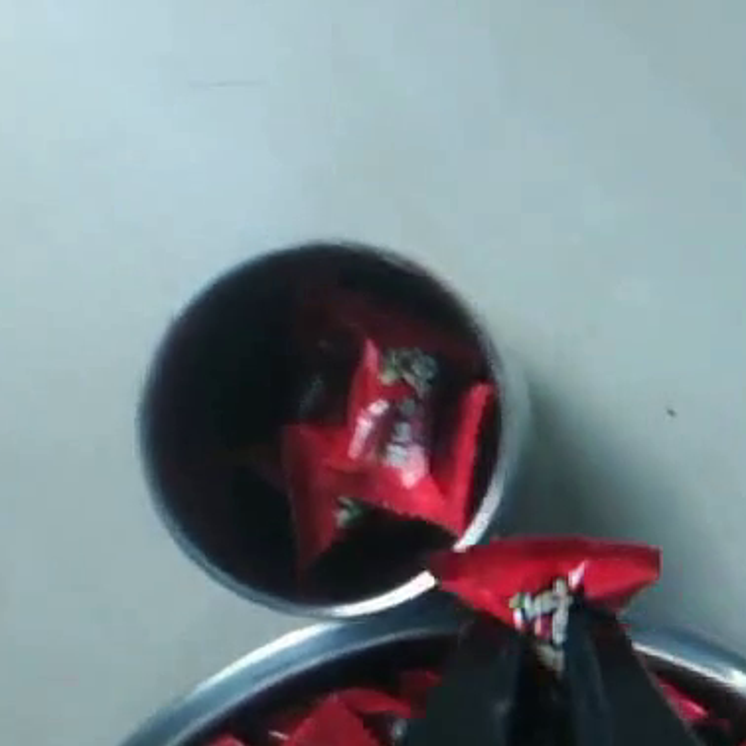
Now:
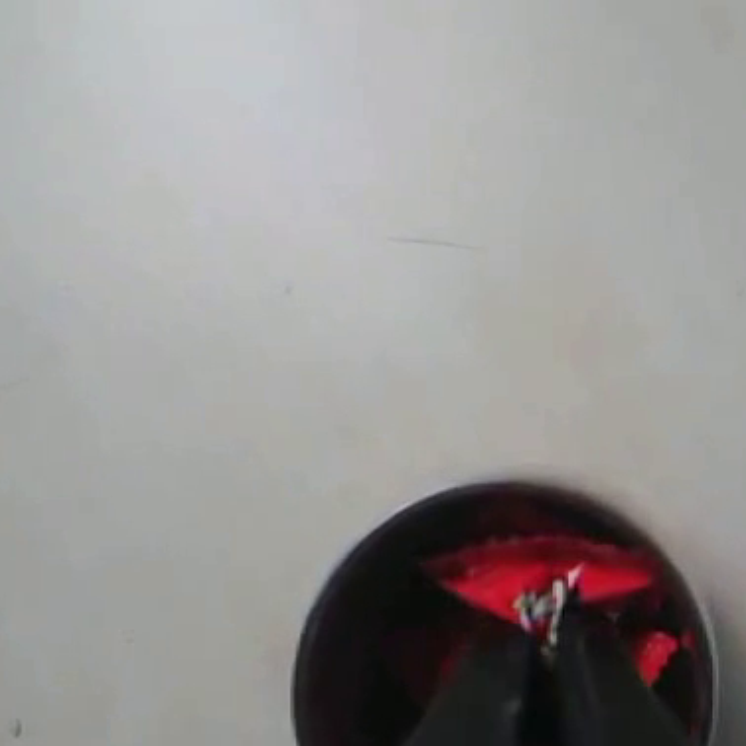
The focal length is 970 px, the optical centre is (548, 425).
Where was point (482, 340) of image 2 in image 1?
[289, 171]
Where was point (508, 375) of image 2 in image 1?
[320, 201]
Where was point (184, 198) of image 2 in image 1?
out of view
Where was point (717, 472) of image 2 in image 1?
[529, 259]
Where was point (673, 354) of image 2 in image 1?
[472, 156]
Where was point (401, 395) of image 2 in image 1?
[221, 235]
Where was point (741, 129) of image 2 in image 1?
out of view
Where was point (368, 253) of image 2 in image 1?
[162, 103]
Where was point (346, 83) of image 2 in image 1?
out of view
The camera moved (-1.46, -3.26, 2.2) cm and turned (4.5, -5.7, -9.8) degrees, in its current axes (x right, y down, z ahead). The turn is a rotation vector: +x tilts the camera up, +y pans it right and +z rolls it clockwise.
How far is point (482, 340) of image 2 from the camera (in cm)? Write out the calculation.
Match in image 1: (289, 171)
Lens distortion: small
With the camera's turn undone = (289, 171) rotated by (-4.5, 5.7, 9.8) degrees = (432, 224)
Parallax in y = 224 - 340 = -116 px
Pixels from centre = 224 - 425 = -201 px
Depth = (focal length · move down - pixels from centre · move ahead) / parallax = (970 · (-3.26) - (-201) · 2.2) / (-116) = (-3162.2 - (-442.2)) / (-116) = -2720 / (-116) = 23.4 cm
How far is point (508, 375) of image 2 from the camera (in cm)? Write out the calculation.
Match in image 1: (320, 201)
Lens distortion: small
With the camera's turn undone = (320, 201) rotated by (-4.5, 5.7, 9.8) degrees = (456, 256)
Parallax in y = 256 - 375 = -119 px
Pixels from centre = 256 - 425 = -169 px
Depth = (focal length · move down - pixels from centre · move ahead) / parallax = (970 · (-3.26) - (-169) · 2.2) / (-119) = (-3162.2 - (-371.8)) / (-119) = -2790.4 / (-119) = 23.4 cm
